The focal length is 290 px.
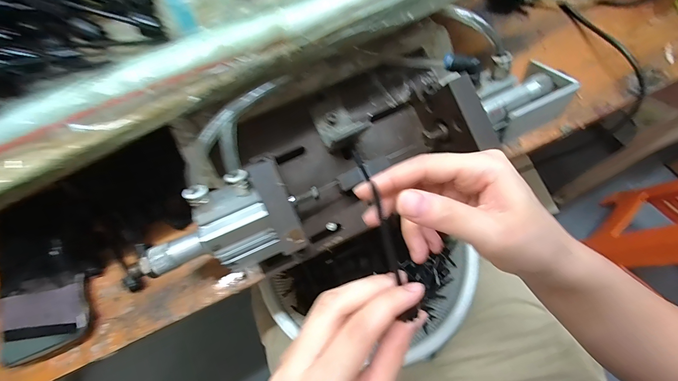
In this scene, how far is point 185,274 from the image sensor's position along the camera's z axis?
0.300 metres

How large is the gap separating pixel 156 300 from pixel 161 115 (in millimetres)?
194

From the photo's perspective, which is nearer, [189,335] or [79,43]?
[79,43]

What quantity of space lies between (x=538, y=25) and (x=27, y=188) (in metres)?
0.574

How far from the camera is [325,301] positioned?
0.162 m

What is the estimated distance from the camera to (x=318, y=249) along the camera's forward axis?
0.287 metres

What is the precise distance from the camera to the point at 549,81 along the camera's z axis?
0.916 ft

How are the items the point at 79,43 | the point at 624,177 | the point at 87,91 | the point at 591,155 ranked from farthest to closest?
the point at 591,155 → the point at 624,177 → the point at 79,43 → the point at 87,91

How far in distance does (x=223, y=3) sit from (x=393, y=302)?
9.99 inches

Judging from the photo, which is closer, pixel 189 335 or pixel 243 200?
pixel 243 200

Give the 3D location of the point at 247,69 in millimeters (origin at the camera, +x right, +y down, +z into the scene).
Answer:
(-66, -87, 209)

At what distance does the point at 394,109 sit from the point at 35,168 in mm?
291

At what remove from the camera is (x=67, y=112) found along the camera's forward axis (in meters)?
0.188

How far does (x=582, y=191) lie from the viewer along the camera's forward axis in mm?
1030

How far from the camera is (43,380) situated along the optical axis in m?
0.269

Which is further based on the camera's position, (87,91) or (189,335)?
(189,335)

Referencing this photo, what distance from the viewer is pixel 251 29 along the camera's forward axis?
0.200 meters

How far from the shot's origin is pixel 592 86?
364mm

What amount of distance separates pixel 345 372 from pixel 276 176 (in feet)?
0.440

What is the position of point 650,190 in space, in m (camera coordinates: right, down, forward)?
(0.930, -0.001, 0.868)

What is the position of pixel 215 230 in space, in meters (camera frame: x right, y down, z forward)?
(-0.094, 0.030, 0.222)

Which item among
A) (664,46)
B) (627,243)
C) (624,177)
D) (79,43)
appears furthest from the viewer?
(624,177)

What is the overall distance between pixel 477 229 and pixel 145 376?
1.254 m
